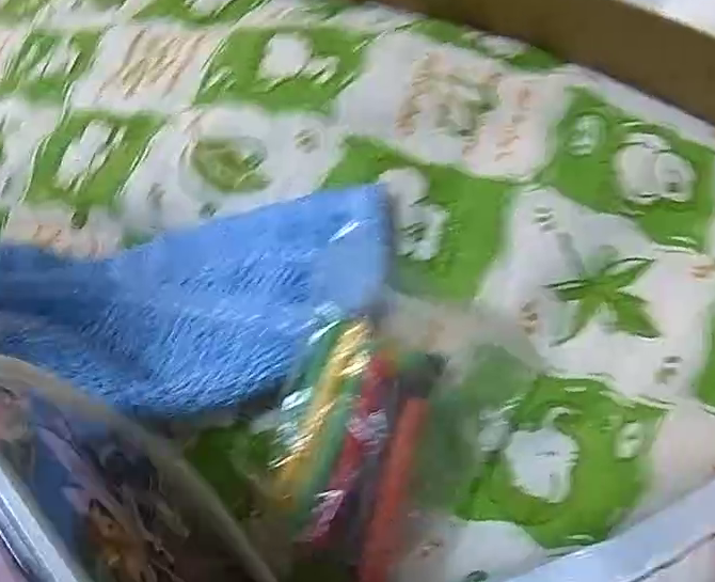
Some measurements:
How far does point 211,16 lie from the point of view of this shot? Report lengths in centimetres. 19.0
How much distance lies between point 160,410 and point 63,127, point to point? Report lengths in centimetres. 10.2
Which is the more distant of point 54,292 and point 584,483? point 54,292
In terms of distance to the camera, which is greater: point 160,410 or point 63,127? point 63,127
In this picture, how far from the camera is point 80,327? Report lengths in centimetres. 13.9
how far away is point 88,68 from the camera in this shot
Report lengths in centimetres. 19.1
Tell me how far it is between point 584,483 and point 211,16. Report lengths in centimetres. 16.3
